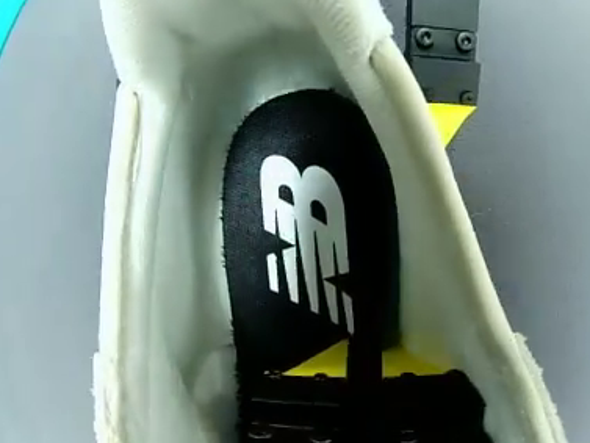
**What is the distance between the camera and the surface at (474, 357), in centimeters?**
6.9 cm.

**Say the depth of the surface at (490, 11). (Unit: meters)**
0.144 m.

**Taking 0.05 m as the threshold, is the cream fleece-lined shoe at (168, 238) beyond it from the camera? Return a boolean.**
True

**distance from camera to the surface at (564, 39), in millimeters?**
133 mm.

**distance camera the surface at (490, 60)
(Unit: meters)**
0.140 m.

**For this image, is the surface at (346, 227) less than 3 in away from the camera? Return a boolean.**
False

